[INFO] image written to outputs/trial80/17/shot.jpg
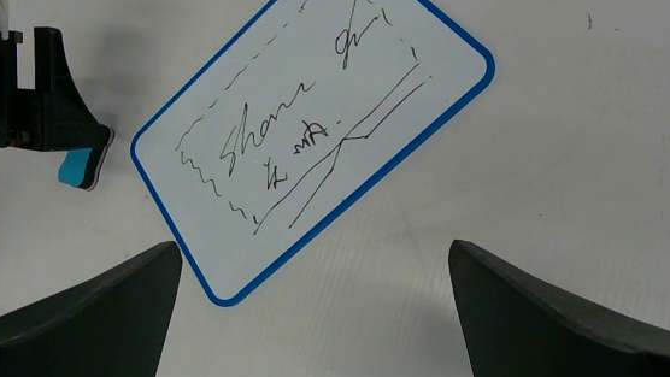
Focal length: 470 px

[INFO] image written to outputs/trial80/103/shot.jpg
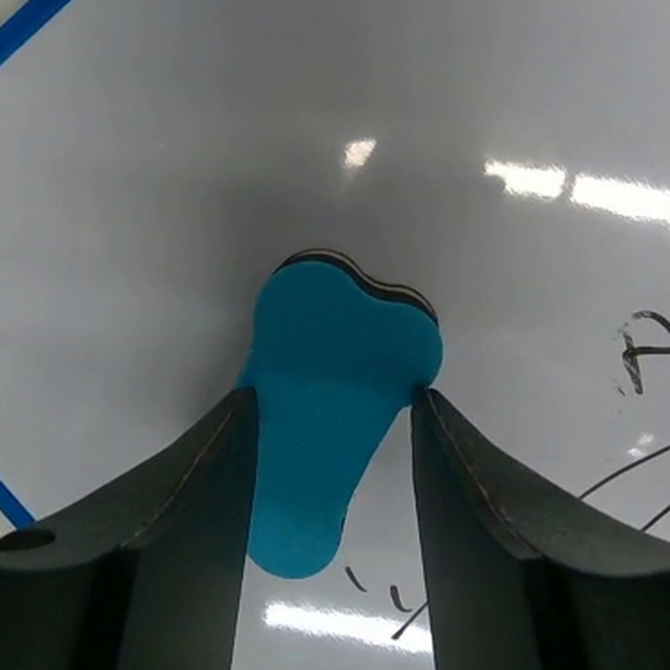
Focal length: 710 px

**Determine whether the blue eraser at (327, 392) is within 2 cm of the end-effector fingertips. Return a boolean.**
True

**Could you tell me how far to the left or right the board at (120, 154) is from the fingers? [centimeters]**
left 4.8

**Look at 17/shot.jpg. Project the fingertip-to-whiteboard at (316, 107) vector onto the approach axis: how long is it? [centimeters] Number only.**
23.0

